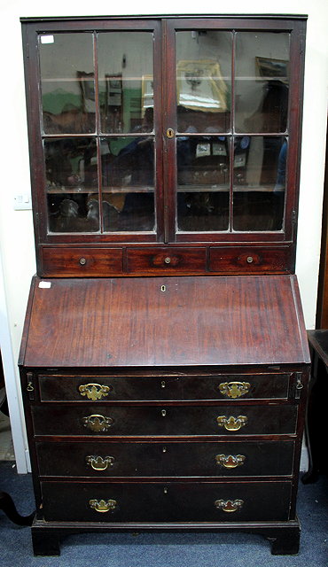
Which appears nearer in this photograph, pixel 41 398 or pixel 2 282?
pixel 41 398

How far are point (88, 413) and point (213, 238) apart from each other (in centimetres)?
86

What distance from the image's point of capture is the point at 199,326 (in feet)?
5.96

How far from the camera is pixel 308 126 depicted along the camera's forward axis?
204 centimetres

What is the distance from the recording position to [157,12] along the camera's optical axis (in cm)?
194

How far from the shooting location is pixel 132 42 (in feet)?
5.68

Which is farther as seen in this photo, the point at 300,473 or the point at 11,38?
the point at 300,473

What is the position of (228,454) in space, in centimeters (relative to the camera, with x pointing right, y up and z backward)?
(26, -69, -185)

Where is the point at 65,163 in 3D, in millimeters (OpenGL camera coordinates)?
(-400, 486, -1850)

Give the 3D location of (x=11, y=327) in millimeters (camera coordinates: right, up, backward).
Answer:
(-770, -221, -2305)

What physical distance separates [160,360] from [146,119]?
940 millimetres

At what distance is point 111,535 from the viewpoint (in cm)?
206

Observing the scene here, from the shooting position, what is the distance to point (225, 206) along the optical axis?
1884mm

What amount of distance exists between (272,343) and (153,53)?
1191mm

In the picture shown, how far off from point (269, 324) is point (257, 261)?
27 centimetres

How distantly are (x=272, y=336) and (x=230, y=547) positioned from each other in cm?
97

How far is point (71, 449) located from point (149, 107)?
1399 mm

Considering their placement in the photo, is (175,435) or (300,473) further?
(300,473)

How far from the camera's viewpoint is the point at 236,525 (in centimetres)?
192

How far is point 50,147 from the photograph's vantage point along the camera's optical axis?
5.98 feet

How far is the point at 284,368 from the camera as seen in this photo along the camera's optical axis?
174 centimetres
